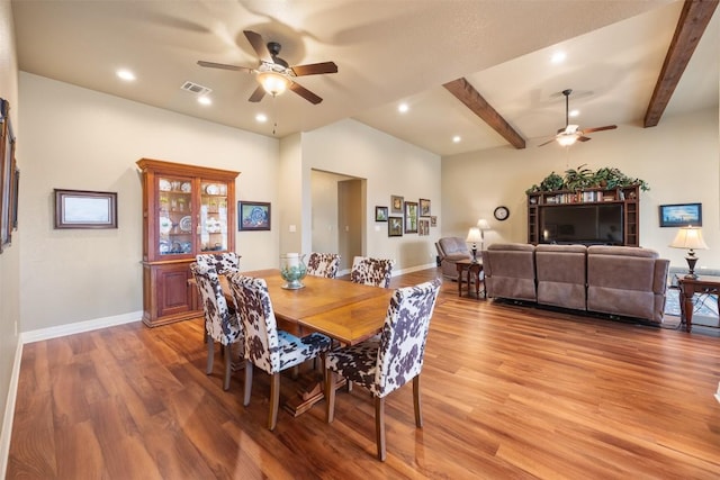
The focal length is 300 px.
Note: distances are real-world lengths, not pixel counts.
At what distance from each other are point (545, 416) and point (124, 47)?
4.53 metres

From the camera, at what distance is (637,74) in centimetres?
437

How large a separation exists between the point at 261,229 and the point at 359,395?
12.1 ft

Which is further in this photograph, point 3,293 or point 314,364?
point 314,364

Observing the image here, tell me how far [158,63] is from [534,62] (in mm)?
4458

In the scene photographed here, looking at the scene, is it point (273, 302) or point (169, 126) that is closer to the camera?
point (273, 302)

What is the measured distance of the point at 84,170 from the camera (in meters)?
3.54

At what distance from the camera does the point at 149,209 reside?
376cm

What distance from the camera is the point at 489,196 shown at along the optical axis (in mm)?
8328

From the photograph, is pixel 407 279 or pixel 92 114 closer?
pixel 92 114

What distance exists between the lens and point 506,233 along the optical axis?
8094 mm

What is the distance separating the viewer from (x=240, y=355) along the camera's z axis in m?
2.85

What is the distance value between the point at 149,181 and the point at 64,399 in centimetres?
248

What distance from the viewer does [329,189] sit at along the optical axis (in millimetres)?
7605

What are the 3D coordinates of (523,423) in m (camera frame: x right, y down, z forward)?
(1.04, 1.16, 1.90)

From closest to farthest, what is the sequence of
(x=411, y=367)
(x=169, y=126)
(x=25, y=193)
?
(x=411, y=367)
(x=25, y=193)
(x=169, y=126)

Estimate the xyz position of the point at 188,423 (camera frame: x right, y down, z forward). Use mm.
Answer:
(-1098, 1174, 1920)

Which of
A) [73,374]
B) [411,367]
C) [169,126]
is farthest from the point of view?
[169,126]

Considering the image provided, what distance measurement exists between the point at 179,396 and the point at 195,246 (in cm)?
242

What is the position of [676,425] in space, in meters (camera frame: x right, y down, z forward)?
(1.96, 1.15, 1.85)

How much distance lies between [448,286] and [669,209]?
16.0ft

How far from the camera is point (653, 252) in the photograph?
3.37 metres

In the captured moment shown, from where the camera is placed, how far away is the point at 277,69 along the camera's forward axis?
2623 millimetres
